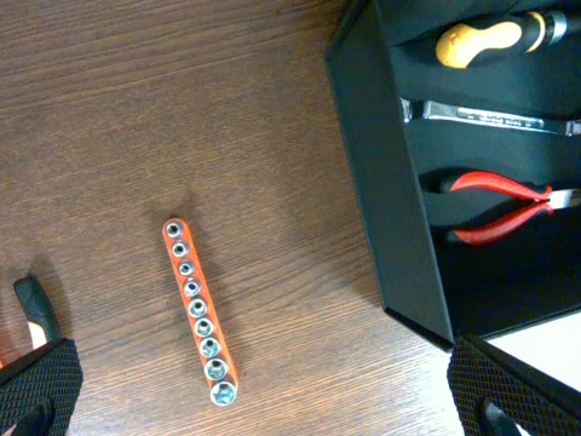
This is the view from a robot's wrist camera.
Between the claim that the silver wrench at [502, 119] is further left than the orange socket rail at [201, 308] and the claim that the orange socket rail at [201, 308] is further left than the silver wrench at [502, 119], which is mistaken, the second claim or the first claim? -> the first claim
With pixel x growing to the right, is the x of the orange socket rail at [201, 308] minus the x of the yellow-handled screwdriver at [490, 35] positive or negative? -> negative
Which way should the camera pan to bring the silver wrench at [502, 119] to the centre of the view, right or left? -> right
